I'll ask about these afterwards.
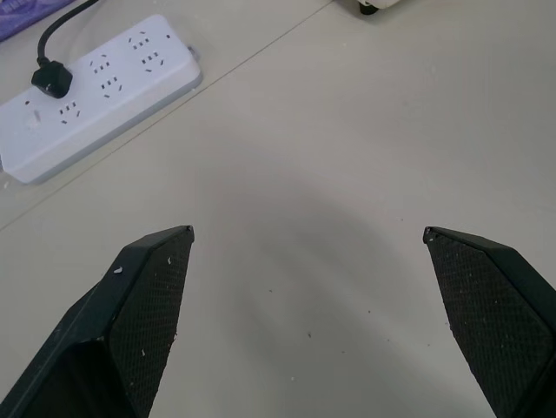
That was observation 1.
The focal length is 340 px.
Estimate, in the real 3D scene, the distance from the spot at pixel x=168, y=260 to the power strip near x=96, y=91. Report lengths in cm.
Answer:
26.9
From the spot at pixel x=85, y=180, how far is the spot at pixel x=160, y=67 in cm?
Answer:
11.7
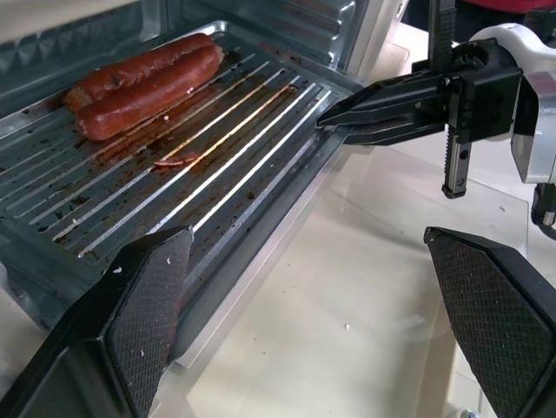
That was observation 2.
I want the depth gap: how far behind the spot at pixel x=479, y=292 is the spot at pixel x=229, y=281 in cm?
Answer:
6.8
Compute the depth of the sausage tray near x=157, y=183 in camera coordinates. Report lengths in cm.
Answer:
18.0
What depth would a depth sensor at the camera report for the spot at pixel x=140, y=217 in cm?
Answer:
16.6
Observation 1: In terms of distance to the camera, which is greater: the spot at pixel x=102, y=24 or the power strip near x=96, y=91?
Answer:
spot at pixel x=102, y=24
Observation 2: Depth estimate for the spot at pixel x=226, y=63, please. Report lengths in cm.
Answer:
25.9
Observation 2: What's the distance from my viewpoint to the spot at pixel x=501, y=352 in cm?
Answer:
6.8
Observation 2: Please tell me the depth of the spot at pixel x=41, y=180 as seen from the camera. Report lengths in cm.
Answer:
17.5
